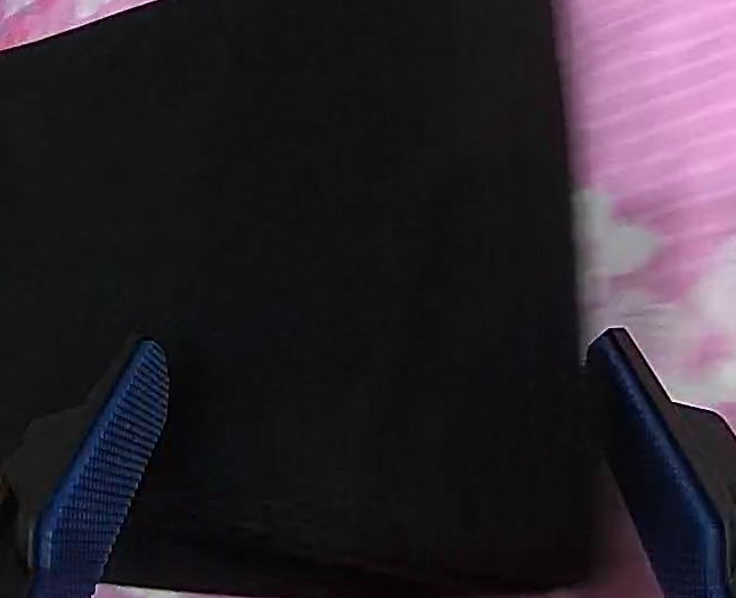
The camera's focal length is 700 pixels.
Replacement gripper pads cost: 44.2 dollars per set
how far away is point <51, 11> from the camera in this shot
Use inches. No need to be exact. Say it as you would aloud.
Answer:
Twelve inches.
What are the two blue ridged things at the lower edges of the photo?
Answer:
The gripper's fingers
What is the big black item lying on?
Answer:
A pink and white patterned cloth
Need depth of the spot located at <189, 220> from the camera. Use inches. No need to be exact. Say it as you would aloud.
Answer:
Seven inches.
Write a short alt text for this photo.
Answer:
A robot gripper's open fingers reach over a large, dark item lying on patterned fabric.
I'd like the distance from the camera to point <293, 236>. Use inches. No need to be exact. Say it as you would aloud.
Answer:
Six inches.
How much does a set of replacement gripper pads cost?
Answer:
44.2 dollars
